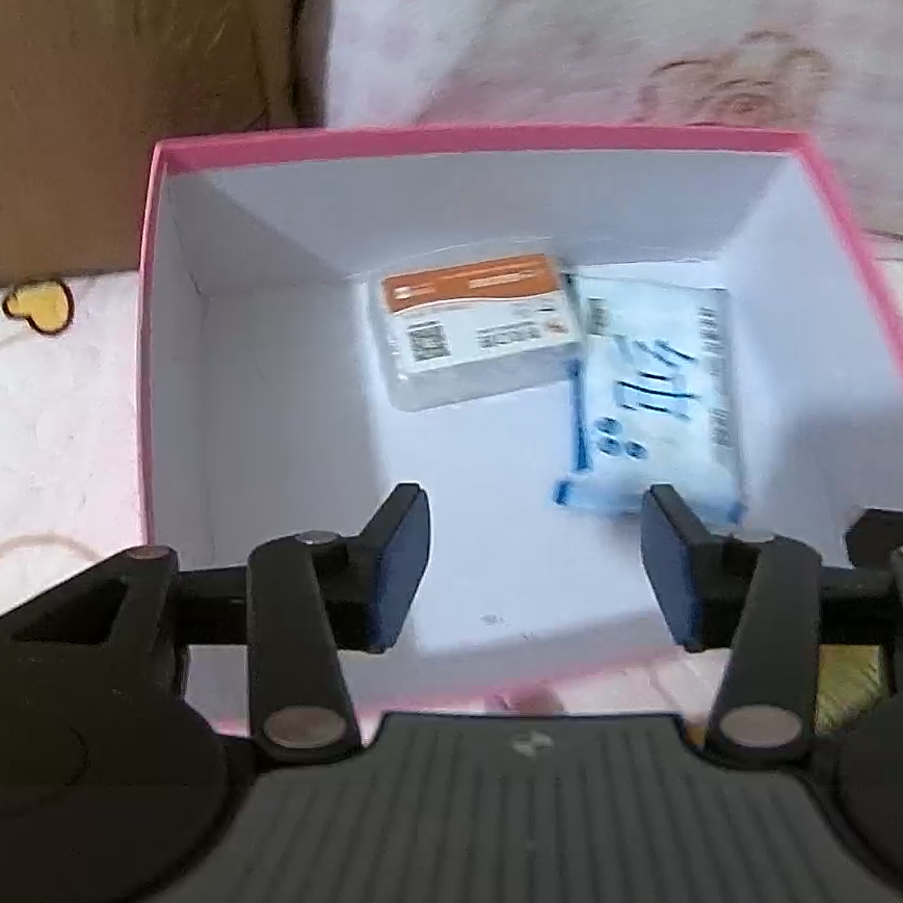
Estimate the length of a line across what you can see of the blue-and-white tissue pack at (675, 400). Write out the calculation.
Real size ≈ 7.4 cm
Edge pixels: (573, 392), (732, 405)
Apparent size = √((732 − 573)² + (405 − 392)²) = 160 px
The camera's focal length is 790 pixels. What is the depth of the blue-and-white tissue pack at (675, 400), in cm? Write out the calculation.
Distance from the camera = focal length × real size / apparent size = 790 × 7.4 / 160 = 36.5 cm
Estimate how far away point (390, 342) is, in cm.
33.2
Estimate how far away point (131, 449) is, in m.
0.310
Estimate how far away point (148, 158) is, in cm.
29.9
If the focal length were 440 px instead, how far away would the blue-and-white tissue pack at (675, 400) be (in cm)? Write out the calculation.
Distance from the camera = focal length × real size / apparent size = 440 × 7.4 / 160 = 20.4 cm
